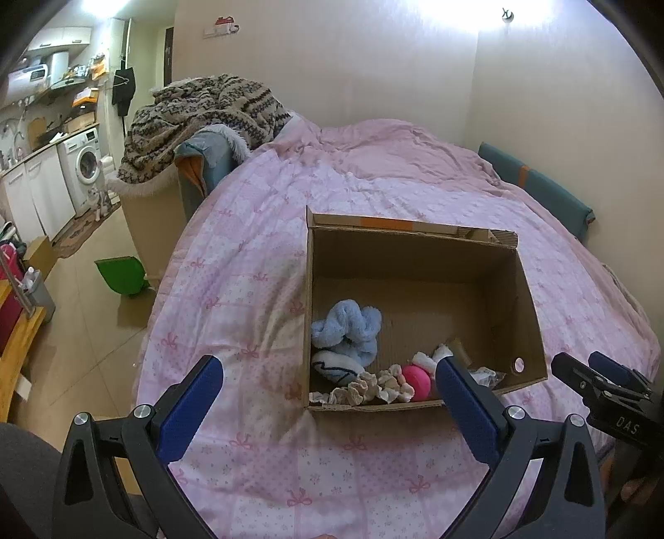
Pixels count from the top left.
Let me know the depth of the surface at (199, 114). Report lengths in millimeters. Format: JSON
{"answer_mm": 518}
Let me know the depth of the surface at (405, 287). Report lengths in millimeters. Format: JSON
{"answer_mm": 362}
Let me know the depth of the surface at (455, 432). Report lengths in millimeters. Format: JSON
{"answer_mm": 244}
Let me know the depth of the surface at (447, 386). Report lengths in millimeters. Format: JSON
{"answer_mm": 94}
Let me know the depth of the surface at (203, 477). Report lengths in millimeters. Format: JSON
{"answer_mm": 183}
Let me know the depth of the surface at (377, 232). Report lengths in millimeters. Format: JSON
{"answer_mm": 274}
